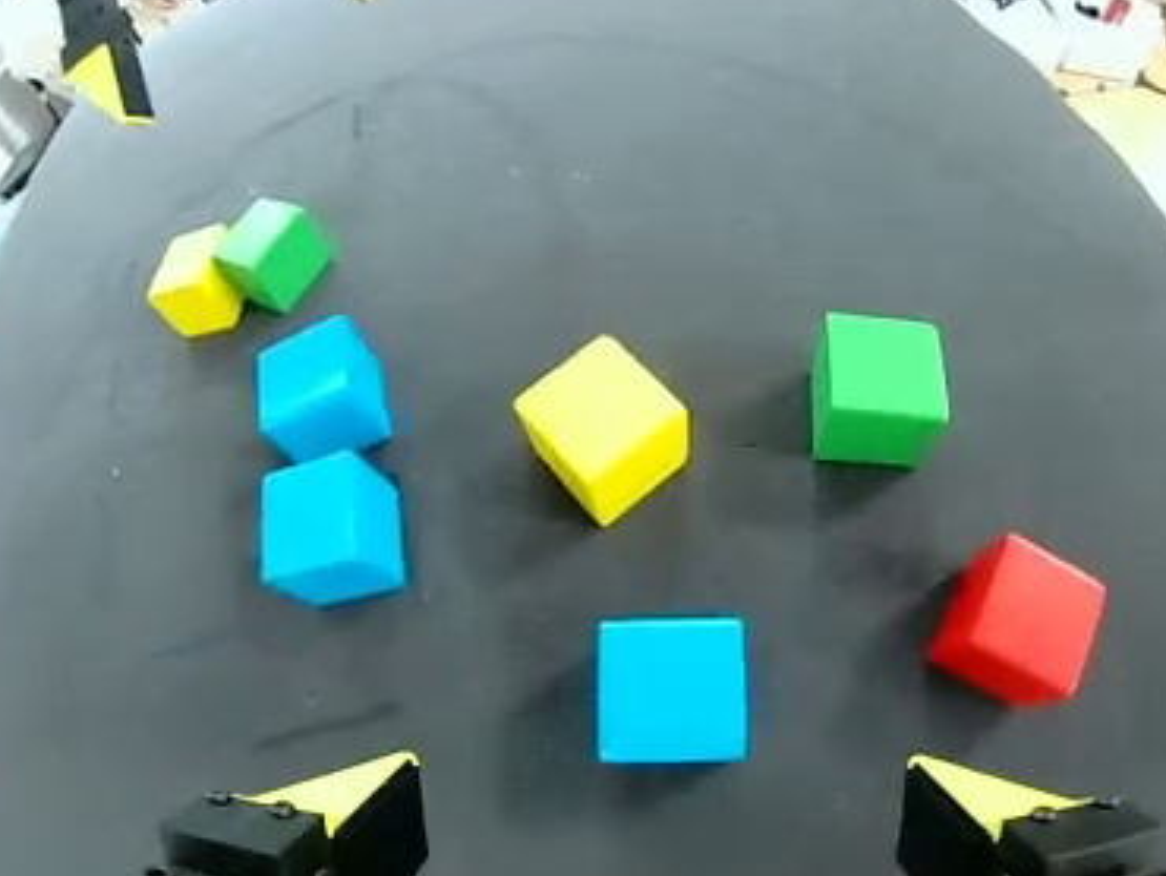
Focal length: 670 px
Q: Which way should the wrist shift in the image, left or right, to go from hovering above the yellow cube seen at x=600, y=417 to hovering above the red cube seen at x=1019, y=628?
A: right
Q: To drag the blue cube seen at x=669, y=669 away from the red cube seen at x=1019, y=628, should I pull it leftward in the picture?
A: yes
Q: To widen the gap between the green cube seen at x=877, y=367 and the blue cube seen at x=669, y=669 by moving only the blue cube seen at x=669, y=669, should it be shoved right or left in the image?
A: left
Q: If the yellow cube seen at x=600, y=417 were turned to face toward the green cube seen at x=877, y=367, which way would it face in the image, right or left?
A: right
